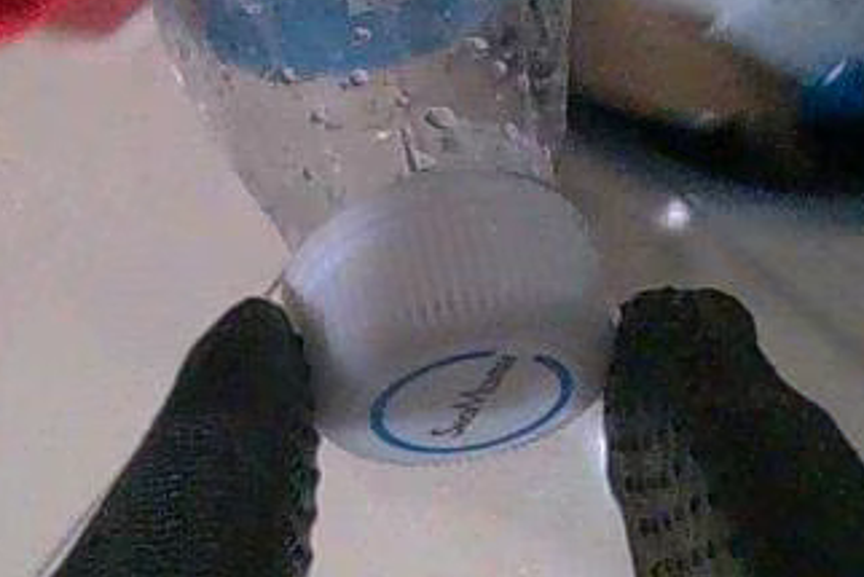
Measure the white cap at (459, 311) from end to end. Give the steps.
True size: about 2.6 cm
Opposite edges: (307, 348), (599, 278)
Apparent size = sqrt((599 - 307)^2 + (348 - 278)^2) = 300 px
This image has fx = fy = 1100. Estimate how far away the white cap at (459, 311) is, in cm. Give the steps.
Distance from the camera = focal length * true size / apparent size = 1100 * 2.6 / 300 = 9.5 cm
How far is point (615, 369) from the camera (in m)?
0.096
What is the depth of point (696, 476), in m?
0.076
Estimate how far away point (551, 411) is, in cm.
10.5
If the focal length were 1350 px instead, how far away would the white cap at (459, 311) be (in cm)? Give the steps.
Distance from the camera = focal length * true size / apparent size = 1350 * 2.6 / 300 = 11.7 cm
